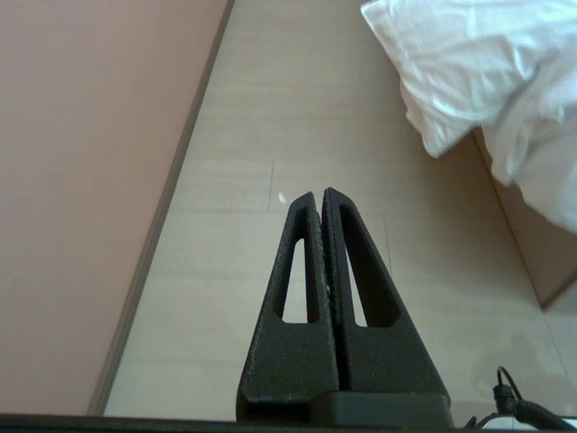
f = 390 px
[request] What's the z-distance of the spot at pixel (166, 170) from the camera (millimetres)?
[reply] 1022 millimetres
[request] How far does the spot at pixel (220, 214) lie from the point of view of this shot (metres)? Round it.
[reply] 1.00 metres
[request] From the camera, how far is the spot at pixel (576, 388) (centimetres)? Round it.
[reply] 72 centimetres
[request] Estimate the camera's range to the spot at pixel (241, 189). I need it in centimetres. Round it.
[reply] 106 centimetres
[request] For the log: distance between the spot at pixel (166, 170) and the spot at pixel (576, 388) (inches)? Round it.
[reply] 40 inches
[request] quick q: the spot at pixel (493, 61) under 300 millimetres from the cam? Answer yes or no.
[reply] no
